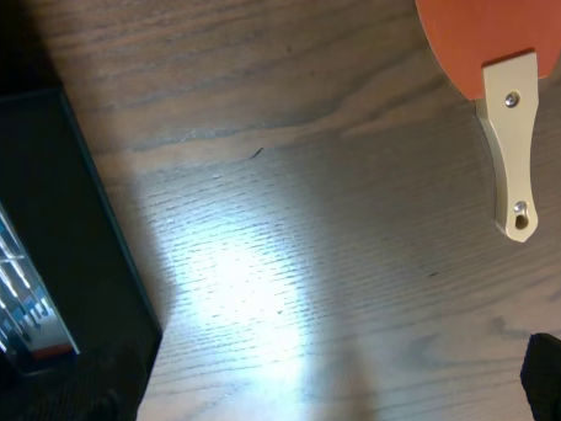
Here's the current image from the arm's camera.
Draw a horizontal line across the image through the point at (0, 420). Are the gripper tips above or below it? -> Above.
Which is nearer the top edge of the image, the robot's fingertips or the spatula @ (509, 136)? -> The spatula @ (509, 136).
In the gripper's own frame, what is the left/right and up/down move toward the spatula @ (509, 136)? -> 113 mm to the right, then 15 mm up.
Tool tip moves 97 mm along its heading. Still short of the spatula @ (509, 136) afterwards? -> Yes.
